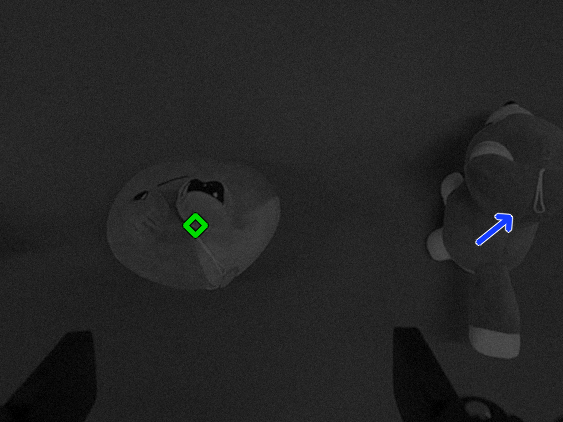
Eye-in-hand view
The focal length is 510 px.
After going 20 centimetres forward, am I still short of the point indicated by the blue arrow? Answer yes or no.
yes
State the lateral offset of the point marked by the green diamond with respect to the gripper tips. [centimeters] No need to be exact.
left by 6 centimetres
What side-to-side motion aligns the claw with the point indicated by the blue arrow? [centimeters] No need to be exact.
right by 25 centimetres
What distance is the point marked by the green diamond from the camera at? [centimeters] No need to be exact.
approx. 47 centimetres
